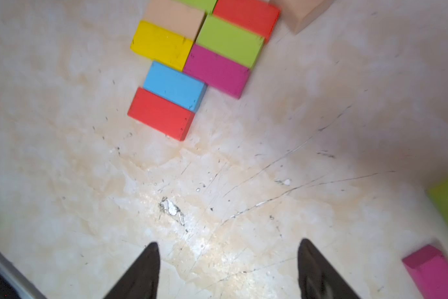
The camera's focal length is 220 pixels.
how far is the tan triangle away from the gripper tips
(Unit: cm)
19.3

Would the hand remain short of the red brick following a 20 cm forward move along its axis? True or false?
False.

Does the ray from the fingers go within 3 cm of the red brick? True or false?
False.

